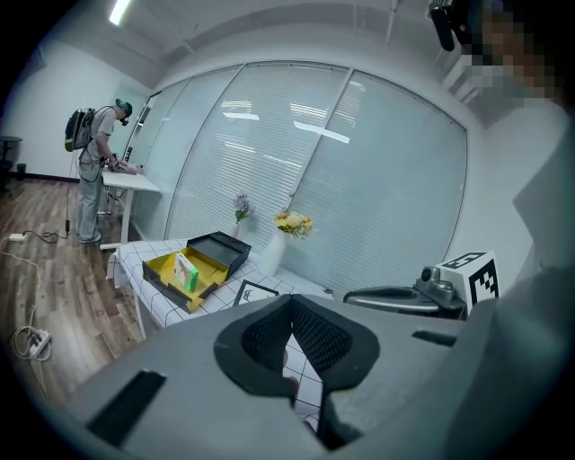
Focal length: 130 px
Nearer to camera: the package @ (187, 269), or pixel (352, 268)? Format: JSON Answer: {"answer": "package @ (187, 269)"}
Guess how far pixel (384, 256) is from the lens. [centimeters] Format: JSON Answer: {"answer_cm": 69.4}
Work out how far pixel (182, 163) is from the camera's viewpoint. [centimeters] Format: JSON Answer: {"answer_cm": 102.9}
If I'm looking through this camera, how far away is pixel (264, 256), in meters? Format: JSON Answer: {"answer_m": 0.658}
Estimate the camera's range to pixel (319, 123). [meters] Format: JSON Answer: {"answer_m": 0.752}
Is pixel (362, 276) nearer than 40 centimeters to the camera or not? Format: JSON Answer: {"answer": false}
